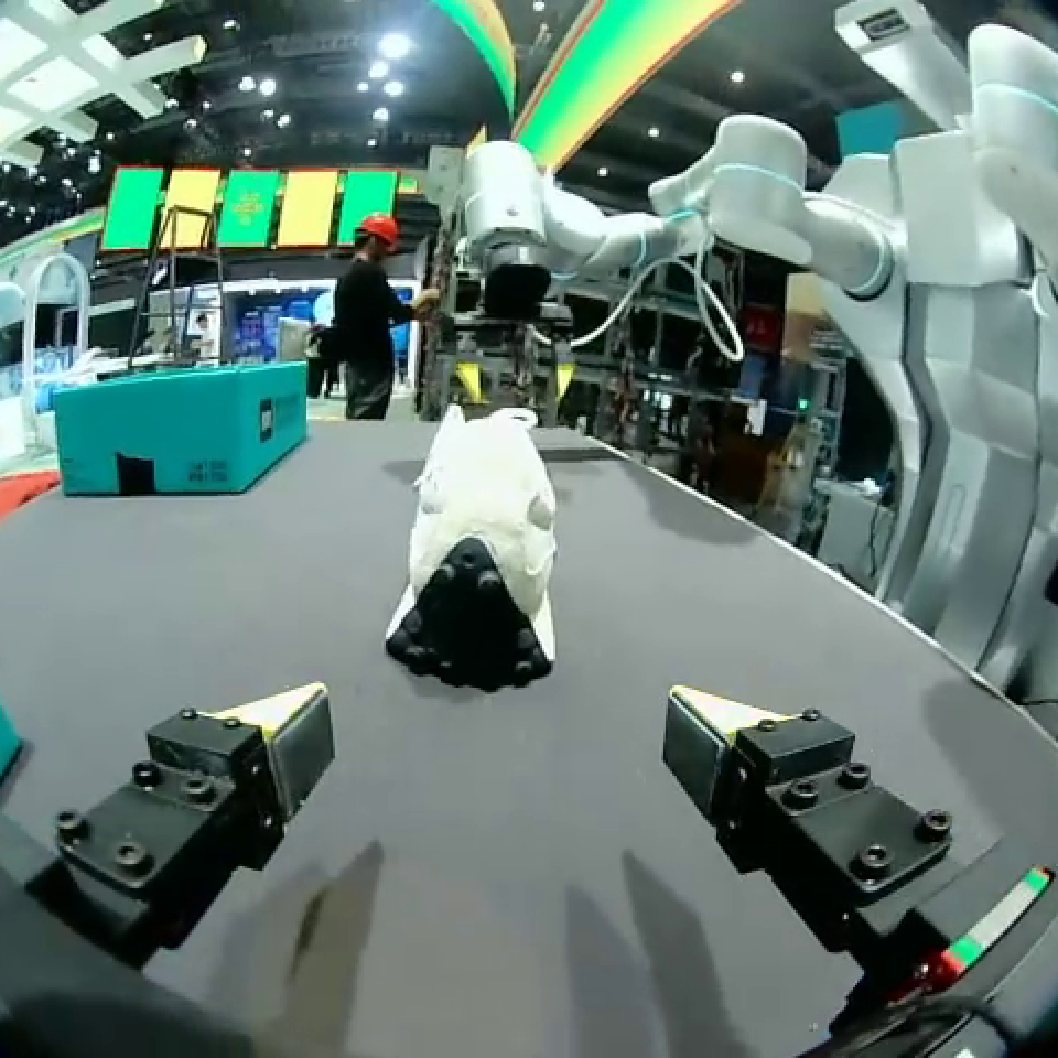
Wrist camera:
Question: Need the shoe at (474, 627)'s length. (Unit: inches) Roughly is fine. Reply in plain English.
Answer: The physical length of the shoe at (474, 627) comes to roughly 5 in.

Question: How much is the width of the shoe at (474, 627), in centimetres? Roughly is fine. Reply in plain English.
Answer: A grasp on the shoe at (474, 627) requires a jaw opening of about 7 cm.

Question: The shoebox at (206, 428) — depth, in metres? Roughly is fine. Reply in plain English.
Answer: The shoebox at (206, 428) has a depth from the camera of 0.43 m.

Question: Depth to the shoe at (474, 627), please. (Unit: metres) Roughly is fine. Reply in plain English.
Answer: The distance between the lens and the shoe at (474, 627) is 0.22 m.

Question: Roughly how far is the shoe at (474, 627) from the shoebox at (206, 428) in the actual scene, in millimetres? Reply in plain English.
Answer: The 3D distance between the shoe at (474, 627) and the shoebox at (206, 428) comes to 421 mm.

